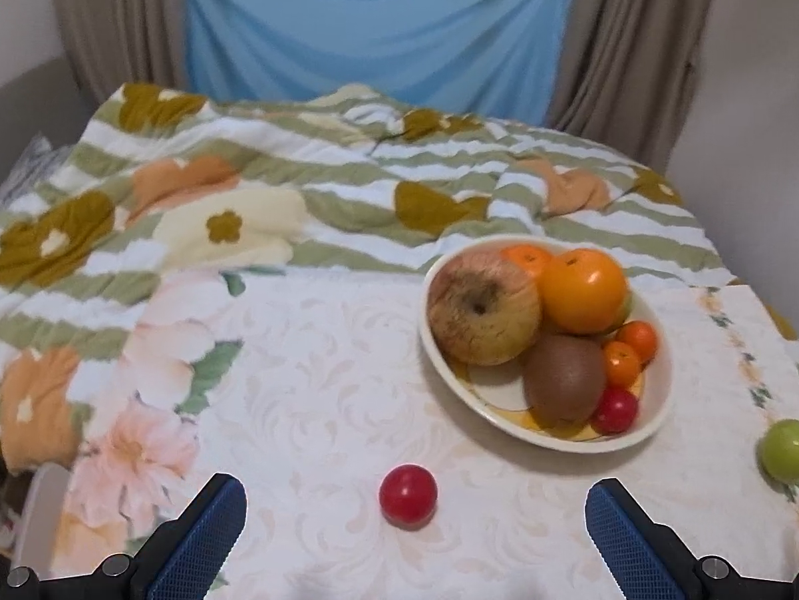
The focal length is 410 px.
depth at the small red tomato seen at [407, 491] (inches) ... 8.0
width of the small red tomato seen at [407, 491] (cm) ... 3.0
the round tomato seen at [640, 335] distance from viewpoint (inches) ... 10.7
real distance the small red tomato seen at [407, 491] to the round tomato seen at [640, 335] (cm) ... 20.1
